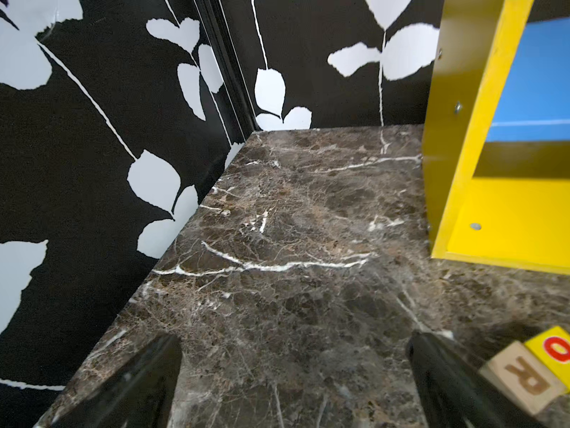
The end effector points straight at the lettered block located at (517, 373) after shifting 0.148 metres right and 0.075 metres down.
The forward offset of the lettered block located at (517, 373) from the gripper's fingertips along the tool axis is 0.032 metres.
